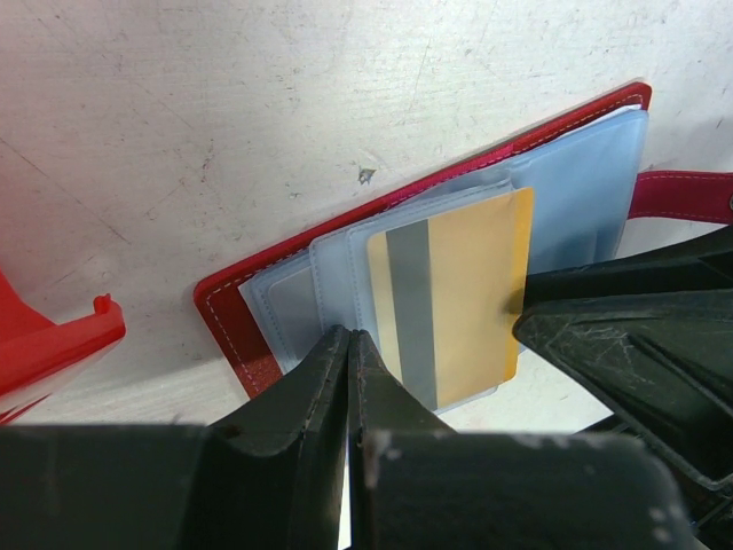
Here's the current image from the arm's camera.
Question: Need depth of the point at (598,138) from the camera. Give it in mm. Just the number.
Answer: 160

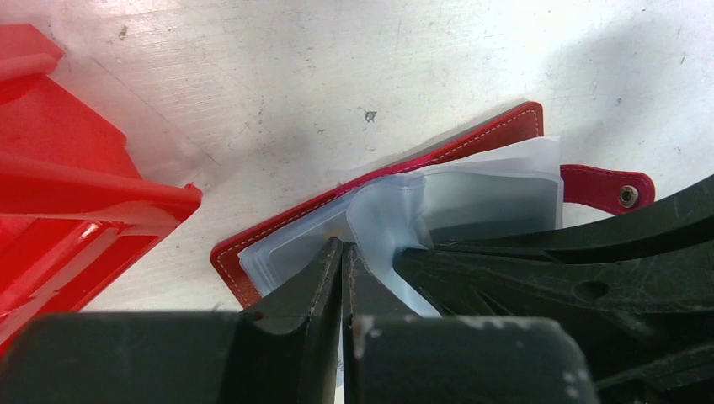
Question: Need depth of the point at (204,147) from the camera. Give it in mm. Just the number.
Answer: 132

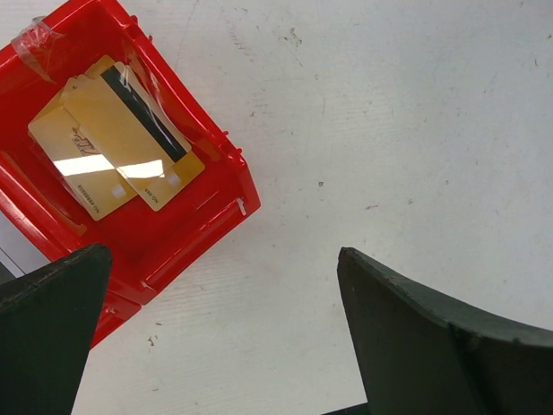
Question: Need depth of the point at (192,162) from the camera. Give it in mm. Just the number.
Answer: 303

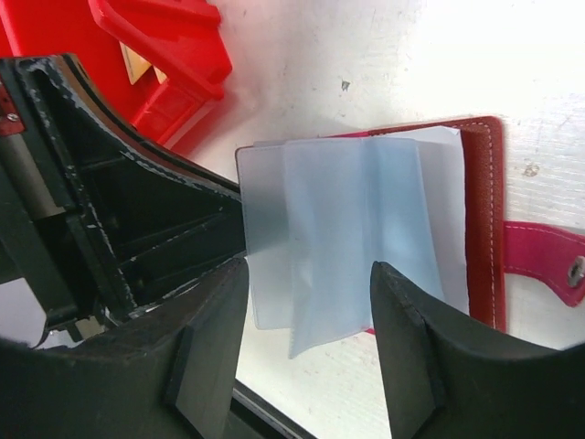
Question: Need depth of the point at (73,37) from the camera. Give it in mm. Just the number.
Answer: 299

